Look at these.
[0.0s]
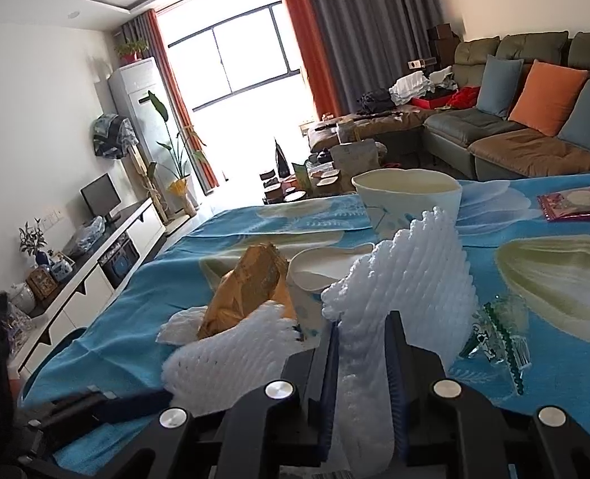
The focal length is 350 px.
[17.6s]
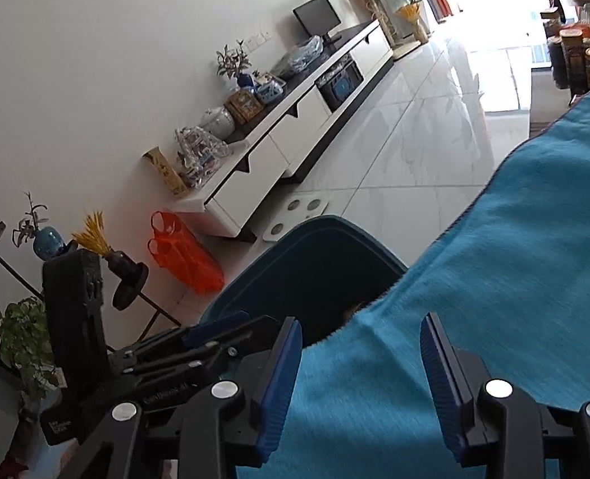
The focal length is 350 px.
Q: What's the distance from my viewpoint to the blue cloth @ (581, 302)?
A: 10.4 cm
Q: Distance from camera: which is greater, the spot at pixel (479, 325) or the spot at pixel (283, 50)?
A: The spot at pixel (283, 50)
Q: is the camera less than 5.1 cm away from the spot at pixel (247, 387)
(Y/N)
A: N
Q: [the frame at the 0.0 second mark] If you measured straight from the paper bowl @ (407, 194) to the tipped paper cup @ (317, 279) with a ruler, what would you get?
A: 9.8 cm
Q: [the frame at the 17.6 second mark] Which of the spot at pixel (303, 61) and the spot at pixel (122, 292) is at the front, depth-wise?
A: The spot at pixel (122, 292)
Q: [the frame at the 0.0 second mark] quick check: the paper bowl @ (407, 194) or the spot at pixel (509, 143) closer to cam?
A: The paper bowl @ (407, 194)
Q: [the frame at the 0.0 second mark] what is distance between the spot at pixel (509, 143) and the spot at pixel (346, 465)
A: 149.7 cm
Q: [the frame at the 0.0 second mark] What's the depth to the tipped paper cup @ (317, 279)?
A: 15.9 cm
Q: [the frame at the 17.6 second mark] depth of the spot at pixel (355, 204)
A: 141.5 cm
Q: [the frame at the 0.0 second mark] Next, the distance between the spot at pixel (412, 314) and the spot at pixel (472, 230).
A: 17.7 cm
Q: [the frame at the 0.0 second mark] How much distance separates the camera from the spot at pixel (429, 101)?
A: 217.0 cm
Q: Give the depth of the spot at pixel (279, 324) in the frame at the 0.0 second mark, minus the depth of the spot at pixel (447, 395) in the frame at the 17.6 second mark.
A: 6.2 cm
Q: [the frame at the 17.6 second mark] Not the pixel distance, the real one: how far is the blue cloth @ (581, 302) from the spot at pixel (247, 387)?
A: 13.2 cm
